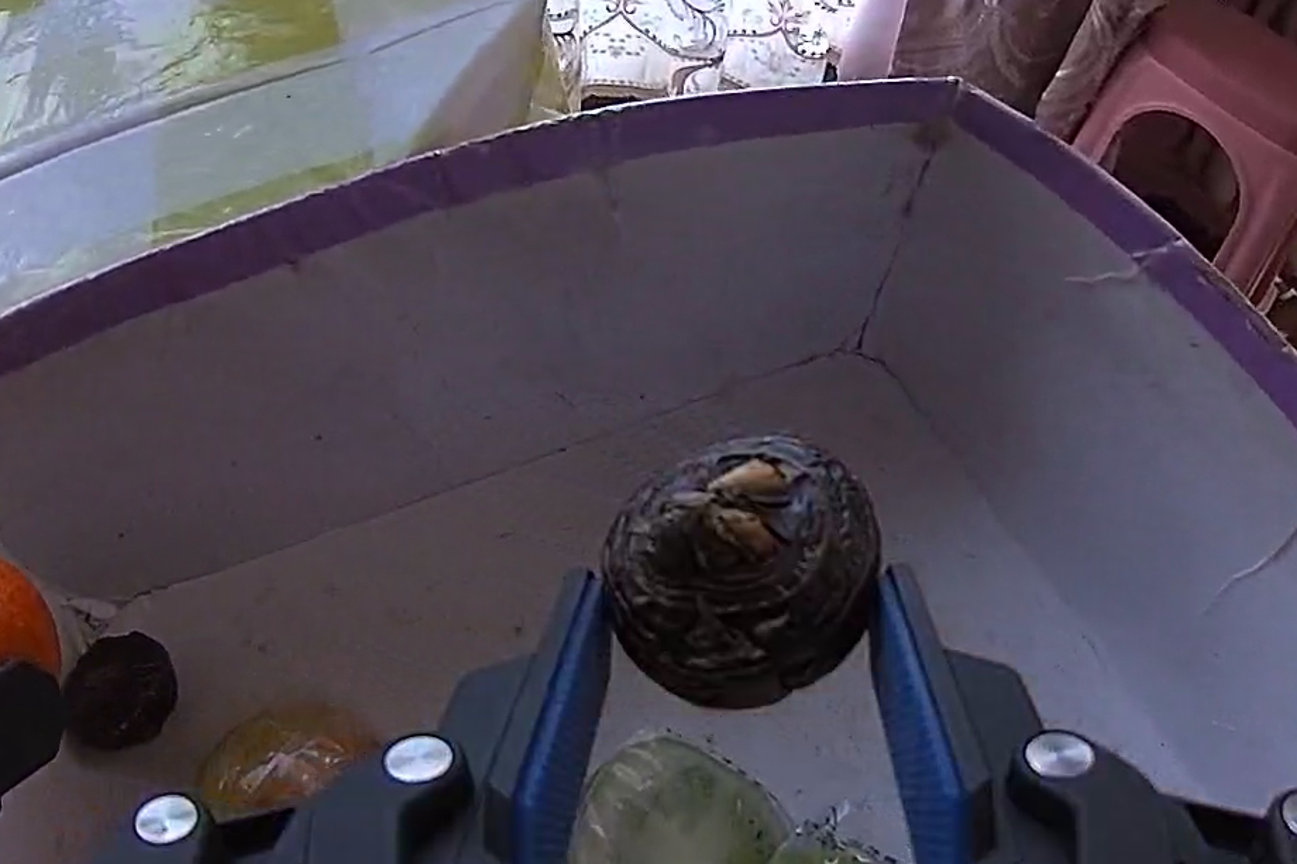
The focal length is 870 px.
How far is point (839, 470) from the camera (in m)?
0.122
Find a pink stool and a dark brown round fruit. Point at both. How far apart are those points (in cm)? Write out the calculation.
Pink stool: pixel (1206, 62), depth ≈ 81.8 cm
Dark brown round fruit: pixel (743, 564), depth ≈ 10.9 cm
Offset in the image plane ≈ 63.4 cm
Depth offset = 81.8 - 10.9 = 70.9 cm
Straight-line distance = √(offset in the image plane² + depth offset²) = √(63.4² + 70.9²) = 95.1 cm
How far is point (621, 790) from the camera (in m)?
0.169
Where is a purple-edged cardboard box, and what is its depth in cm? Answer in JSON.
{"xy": [320, 443], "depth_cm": 21.1}
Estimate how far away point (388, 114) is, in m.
0.191
